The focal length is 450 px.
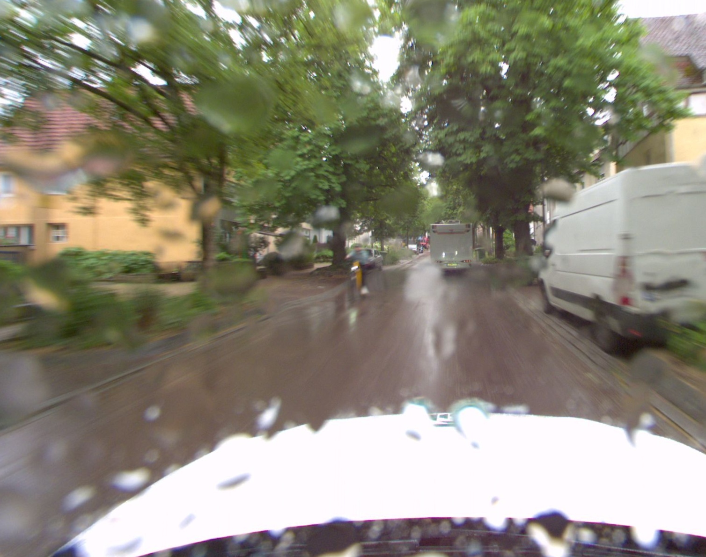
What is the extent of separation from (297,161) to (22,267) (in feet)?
29.0

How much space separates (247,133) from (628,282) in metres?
8.46

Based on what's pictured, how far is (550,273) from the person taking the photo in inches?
341

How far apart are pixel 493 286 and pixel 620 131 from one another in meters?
6.54

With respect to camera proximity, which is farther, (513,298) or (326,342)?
(513,298)

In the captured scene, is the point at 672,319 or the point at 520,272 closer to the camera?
the point at 672,319

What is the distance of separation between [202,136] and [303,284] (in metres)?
10.1

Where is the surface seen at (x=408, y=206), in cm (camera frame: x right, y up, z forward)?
(493, 614, 3836)

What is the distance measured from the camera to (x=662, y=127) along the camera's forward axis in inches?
481

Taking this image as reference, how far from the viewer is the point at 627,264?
5083 mm

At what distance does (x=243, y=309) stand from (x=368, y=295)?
518 cm

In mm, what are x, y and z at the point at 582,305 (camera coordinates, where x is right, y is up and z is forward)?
(3578, -430, 6562)

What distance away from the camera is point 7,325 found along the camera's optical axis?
34.0ft

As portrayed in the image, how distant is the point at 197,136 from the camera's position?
10.5m

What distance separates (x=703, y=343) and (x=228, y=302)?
9.54m

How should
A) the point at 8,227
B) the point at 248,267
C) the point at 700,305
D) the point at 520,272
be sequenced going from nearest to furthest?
the point at 700,305 < the point at 520,272 < the point at 248,267 < the point at 8,227

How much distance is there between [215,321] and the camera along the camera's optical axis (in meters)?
9.39

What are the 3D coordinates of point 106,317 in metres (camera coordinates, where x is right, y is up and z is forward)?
(-3.52, -0.53, 7.68)

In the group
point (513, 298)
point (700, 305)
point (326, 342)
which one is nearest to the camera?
point (700, 305)

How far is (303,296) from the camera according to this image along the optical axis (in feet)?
49.5

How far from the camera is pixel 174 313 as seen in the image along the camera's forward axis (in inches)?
347

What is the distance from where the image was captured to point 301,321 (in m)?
9.91

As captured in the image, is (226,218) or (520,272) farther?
(226,218)
